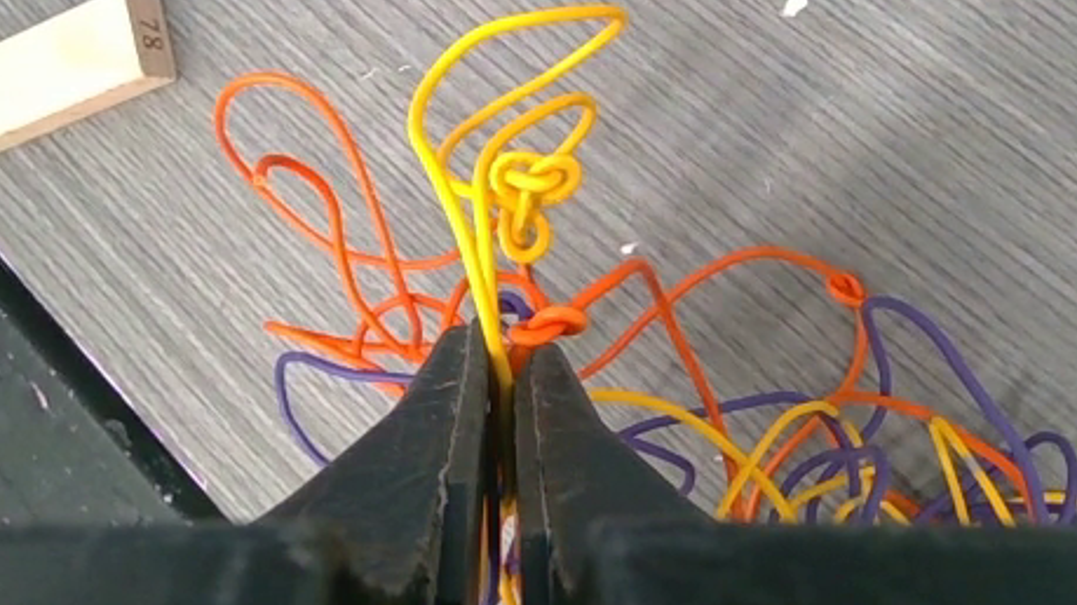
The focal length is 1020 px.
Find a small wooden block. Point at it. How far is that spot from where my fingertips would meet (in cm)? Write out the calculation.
Where the fingertips would meet: at (501, 355), depth ~ 14.9 cm
Small wooden block: at (64, 71), depth ~ 26.7 cm
Forward = object depth - fingertip depth = 26.7 - 14.9 = 11.8 cm
Right of the fingertips ~ -11.8 cm
Down from the fingertips ~ -6.2 cm
Straight-line distance = sqrt(forward**2 + right**2 + down**2) = sqrt(11.8**2 + (-11.8)**2 + (-6.2)**2) = 17.8 cm
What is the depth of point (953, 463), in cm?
20.1
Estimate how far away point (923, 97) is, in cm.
20.1
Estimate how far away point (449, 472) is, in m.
0.091
